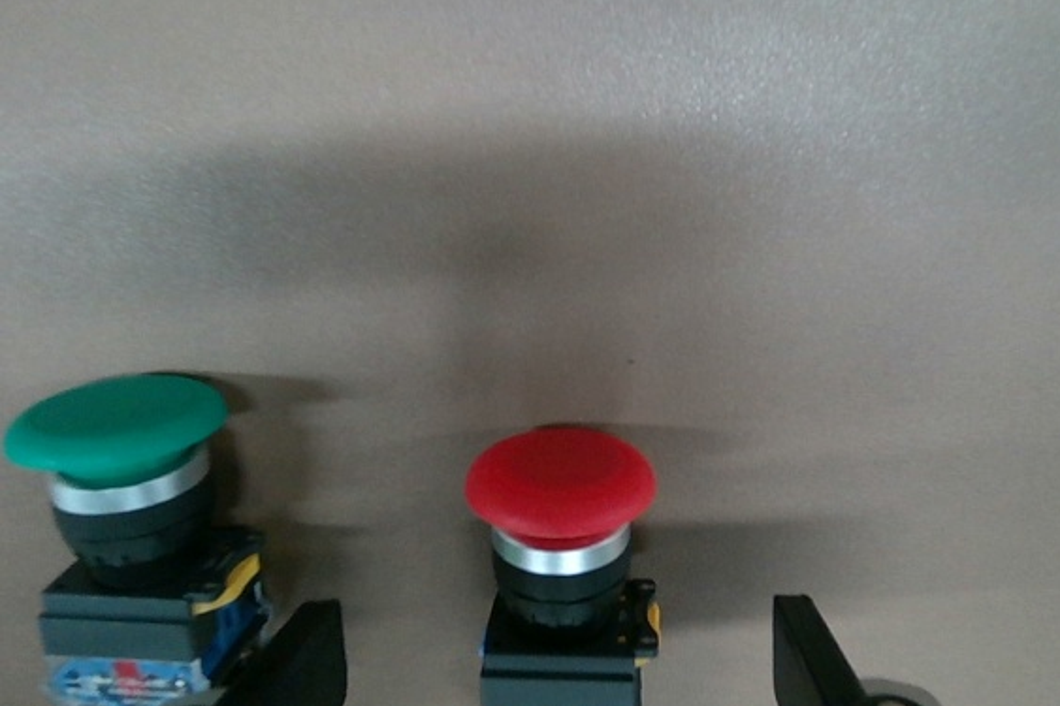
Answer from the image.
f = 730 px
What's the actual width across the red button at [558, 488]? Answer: 3.9 centimetres
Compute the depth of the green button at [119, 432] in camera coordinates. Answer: 14.8 centimetres
